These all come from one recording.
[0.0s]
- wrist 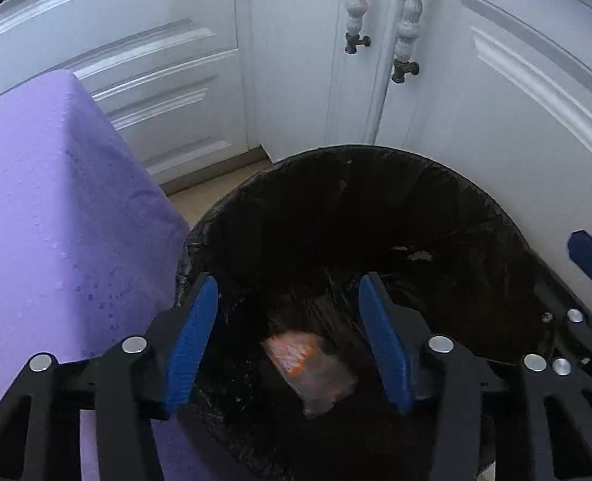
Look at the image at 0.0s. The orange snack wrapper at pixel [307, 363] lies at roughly 302 mm from the camera.
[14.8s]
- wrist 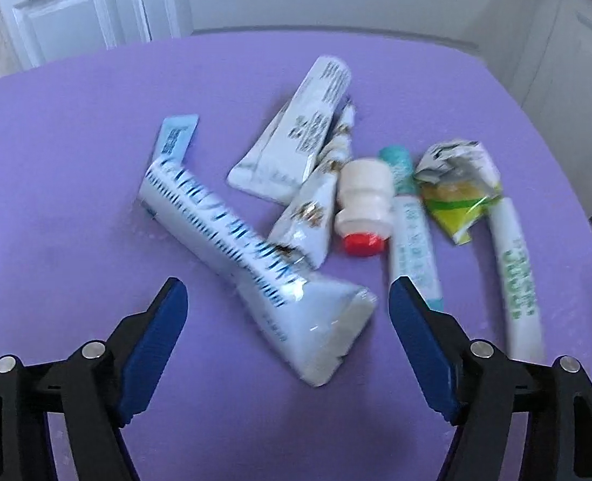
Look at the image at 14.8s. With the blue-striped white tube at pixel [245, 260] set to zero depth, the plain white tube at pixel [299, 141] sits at 54 mm.
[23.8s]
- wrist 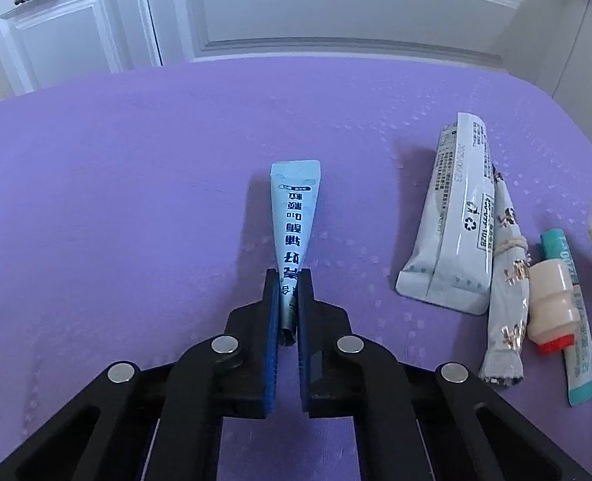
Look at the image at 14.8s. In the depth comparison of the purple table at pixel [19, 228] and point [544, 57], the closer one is the purple table at pixel [19, 228].
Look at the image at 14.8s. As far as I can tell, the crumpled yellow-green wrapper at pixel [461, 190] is 151 mm from the camera.
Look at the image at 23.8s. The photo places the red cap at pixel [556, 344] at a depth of 102 mm.
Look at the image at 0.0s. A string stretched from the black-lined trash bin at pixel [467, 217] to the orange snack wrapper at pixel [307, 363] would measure 196 mm.
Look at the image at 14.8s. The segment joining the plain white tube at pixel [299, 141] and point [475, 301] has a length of 115 mm.
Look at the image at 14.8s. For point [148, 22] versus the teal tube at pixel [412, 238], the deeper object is point [148, 22].
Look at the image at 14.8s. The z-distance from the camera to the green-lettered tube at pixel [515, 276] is 125 mm.
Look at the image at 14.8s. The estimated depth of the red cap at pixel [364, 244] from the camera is 136 mm.
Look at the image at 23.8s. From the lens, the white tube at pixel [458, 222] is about 133 mm away.
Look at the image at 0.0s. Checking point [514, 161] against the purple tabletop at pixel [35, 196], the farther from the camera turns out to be point [514, 161].
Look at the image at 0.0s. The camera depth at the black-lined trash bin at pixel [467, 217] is 266 mm.
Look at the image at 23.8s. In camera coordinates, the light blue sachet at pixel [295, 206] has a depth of 138 mm.
